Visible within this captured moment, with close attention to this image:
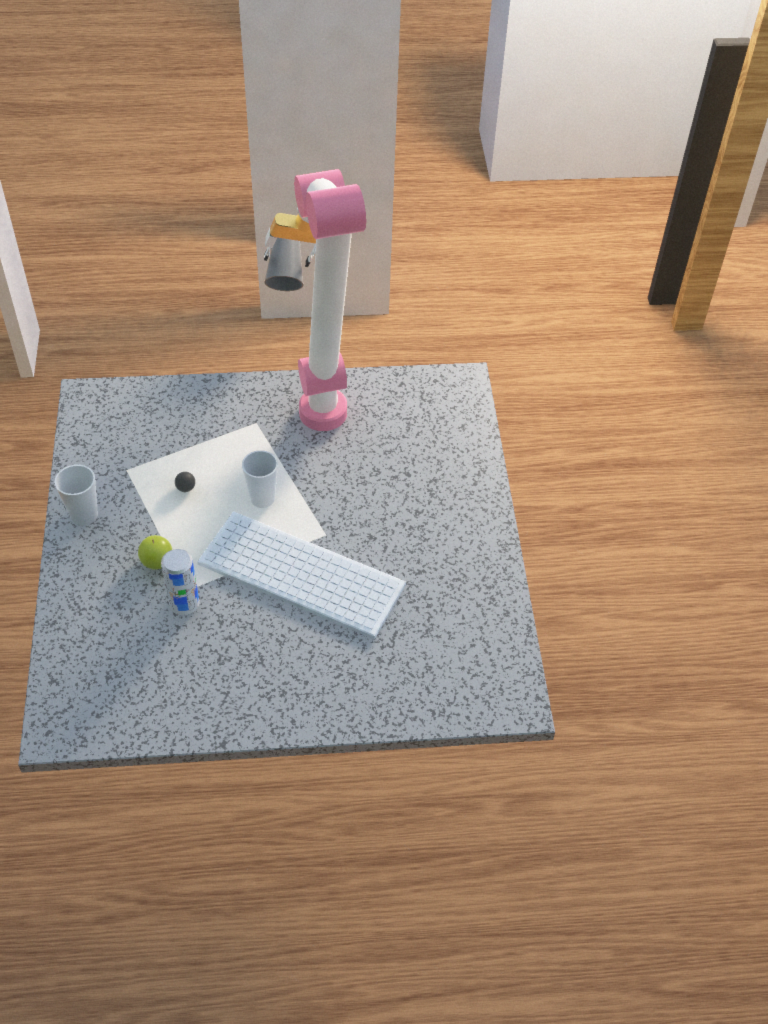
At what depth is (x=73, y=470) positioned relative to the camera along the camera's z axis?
7.419ft

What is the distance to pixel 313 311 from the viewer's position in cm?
218.8

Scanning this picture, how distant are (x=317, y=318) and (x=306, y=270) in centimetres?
154.7

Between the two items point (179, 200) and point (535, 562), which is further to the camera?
point (179, 200)

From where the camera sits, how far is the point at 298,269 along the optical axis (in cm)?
252.2

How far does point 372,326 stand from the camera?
3.82 metres

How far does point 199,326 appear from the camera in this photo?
12.467ft

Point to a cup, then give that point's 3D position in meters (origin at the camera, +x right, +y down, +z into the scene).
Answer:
(285, 266), at (-0.200, -0.499, 2.507)

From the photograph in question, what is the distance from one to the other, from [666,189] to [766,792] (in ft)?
7.42

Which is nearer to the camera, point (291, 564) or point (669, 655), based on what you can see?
point (291, 564)

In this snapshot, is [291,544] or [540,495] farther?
[540,495]

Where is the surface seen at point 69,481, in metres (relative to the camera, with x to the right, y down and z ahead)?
(-0.579, -0.056, 2.274)

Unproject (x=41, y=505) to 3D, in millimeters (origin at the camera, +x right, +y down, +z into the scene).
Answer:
(-930, -18, 3352)

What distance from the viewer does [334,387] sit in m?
2.38

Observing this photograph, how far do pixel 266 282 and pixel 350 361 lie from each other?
1.19 metres

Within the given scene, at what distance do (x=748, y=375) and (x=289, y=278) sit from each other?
5.700 feet

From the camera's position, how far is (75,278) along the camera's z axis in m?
3.92

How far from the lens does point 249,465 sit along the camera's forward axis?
7.549ft
